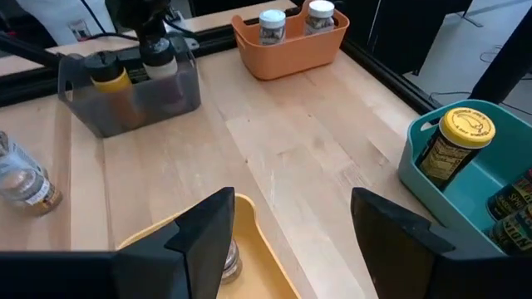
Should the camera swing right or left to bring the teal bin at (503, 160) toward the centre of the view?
Right.
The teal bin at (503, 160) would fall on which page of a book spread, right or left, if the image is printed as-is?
Right.
